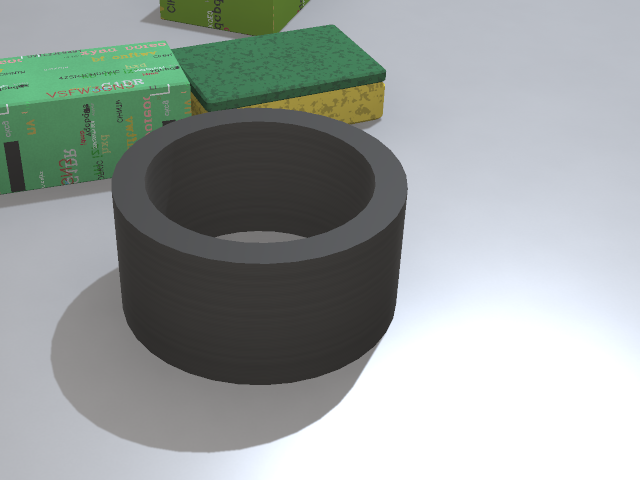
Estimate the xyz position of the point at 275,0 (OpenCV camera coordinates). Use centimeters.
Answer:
(-2.3, -12.5, 53.4)

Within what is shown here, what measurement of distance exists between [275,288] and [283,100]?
160 mm

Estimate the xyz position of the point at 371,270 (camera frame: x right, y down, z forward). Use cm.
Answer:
(1.6, 1.0, 32.0)

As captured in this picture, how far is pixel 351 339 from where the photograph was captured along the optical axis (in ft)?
1.082

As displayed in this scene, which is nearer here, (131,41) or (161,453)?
(161,453)

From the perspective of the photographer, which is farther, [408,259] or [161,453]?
[408,259]

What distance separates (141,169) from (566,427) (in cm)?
15.9

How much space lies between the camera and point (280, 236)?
1.293ft

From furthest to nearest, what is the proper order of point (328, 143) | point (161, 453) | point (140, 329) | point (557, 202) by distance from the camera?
1. point (557, 202)
2. point (328, 143)
3. point (140, 329)
4. point (161, 453)

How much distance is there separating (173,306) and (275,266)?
0.039 m

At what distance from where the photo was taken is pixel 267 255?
302 mm

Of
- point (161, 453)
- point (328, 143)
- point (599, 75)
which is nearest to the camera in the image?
point (161, 453)

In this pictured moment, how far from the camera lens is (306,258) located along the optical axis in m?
0.301

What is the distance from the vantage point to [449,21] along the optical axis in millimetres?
572

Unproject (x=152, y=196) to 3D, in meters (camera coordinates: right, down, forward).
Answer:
(-0.057, -0.015, 0.350)

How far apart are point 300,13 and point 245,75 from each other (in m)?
0.137

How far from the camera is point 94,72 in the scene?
1.362 ft

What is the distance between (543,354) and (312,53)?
0.639 ft

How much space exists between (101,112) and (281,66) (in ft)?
0.301

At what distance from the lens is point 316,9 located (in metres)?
0.580

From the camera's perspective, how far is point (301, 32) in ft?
1.608

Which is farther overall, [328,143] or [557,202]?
[557,202]

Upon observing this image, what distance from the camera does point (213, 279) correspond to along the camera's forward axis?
30.3cm
